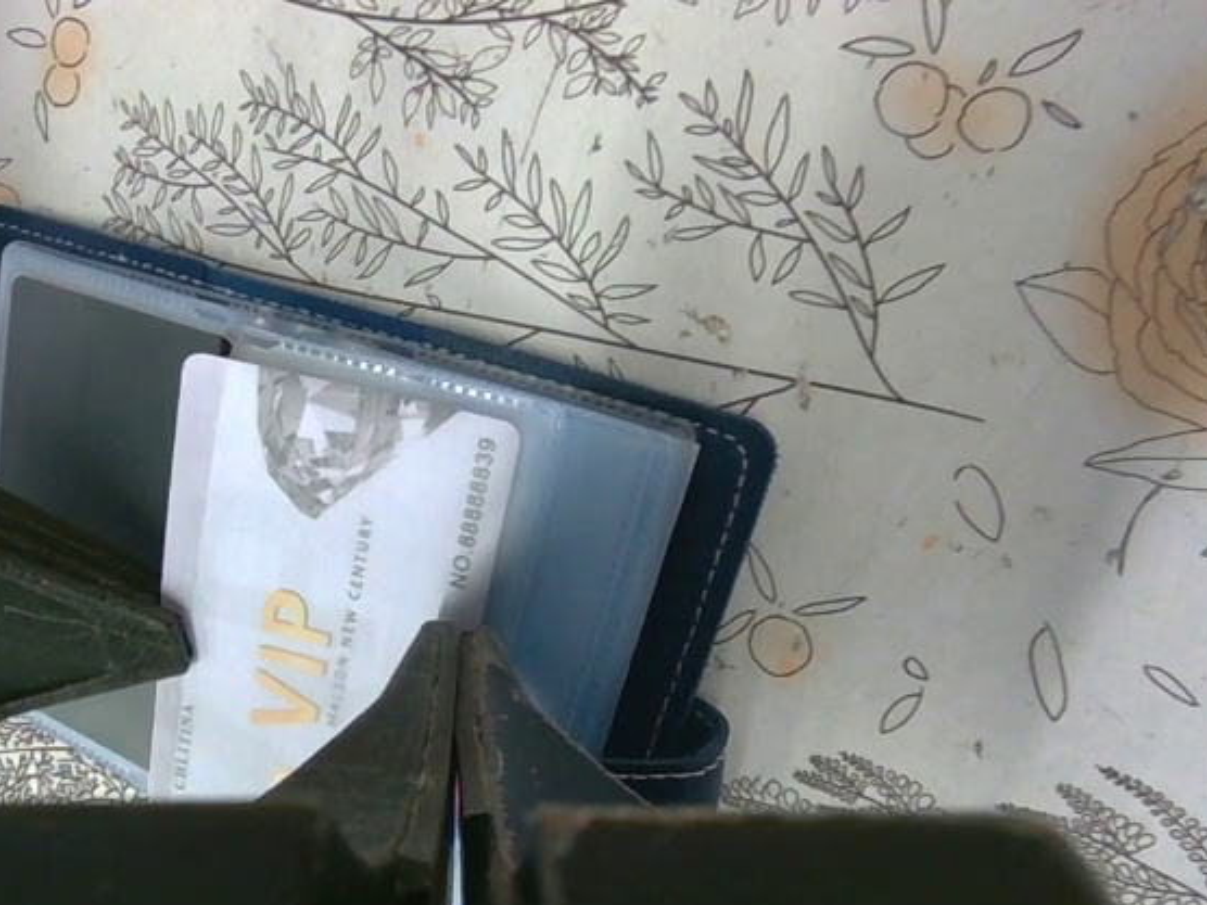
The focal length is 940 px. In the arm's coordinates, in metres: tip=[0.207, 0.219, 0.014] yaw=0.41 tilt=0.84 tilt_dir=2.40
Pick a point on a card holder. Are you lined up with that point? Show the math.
Card holder: pixel (68, 411)
Going straight down, the gripper lands at: (487, 632)
Gap right in the image ≈ -0.079 m
Gap up in the image ≈ 0.037 m
Image right, in the arm's axes = (cos(yaw), sin(yaw)) = (cos(0.41), sin(0.41)) = (0.917, 0.399)
Image up, in the arm's axes = (-sin(yaw), cos(yaw)) = (-0.399, 0.917)
Move = gap right × image right + gap up × image up = -0.079 × (0.917, 0.399) + 0.037 × (-0.399, 0.917) = (-0.087, 0.002) m
New position = tip + move = (0.207, 0.219) + (-0.087, 0.002) = (0.120, 0.221) m
Length of the move = √((-0.087)² + 0.002²) = 0.087 m
Lined up (within 0.02 m)? 0.087 ≥ 0.02, so no
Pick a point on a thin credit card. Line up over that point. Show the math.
Thin credit card: pixel (337, 478)
Going straight down, the gripper lands at: (487, 632)
Gap right in the image ≈ -0.020 m
Gap up in the image ≈ 0.026 m
Image right, in the arm's axes = (cos(yaw), sin(yaw)) = (cos(0.41), sin(0.41)) = (0.917, 0.399)
Image up, in the arm's axes = (-sin(yaw), cos(yaw)) = (-0.399, 0.917)
Move = gap right × image right + gap up × image up = -0.020 × (0.917, 0.399) + 0.026 × (-0.399, 0.917) = (-0.029, 0.016) m
New position = tip + move = (0.207, 0.219) + (-0.029, 0.016) = (0.178, 0.235) m
Length of the move = √((-0.029)² + 0.016²) = 0.033 m
Lined up to begin with (within 0.02 m)? 0.033 ≥ 0.02, so no
